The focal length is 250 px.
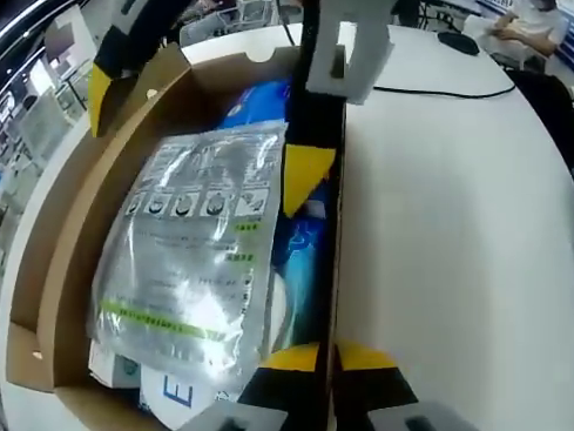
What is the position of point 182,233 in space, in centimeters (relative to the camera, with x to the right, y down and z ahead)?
(-5.8, 0.9, 12.7)

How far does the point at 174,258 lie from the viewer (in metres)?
0.12

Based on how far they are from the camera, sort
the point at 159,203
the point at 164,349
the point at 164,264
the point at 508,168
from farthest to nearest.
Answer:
the point at 508,168
the point at 159,203
the point at 164,264
the point at 164,349

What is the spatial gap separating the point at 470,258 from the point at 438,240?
0.03m

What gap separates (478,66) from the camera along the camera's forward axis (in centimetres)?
30.5

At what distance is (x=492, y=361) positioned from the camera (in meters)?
0.10

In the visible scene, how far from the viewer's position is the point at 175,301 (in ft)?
0.35

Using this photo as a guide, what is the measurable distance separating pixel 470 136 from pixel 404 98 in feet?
0.31

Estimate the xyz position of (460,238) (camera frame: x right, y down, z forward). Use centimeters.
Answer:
(13.3, 1.6, 15.5)

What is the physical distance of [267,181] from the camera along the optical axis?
0.453 ft

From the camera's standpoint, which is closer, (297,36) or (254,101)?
(254,101)

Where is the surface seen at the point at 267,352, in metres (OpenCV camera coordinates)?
(-0.010, 0.056, 0.091)

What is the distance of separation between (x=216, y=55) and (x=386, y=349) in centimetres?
58.6

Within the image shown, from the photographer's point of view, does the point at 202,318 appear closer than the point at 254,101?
Yes

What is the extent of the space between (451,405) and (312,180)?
167 millimetres

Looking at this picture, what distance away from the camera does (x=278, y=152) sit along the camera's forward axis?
0.491 ft

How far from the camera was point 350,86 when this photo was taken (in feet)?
0.29

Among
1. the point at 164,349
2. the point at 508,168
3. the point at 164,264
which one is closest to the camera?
the point at 164,349

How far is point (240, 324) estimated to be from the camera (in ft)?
0.32

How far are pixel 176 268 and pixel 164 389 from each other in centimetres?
6.2

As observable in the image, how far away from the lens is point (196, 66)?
20.6 cm

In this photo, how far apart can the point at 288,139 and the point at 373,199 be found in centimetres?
11.0
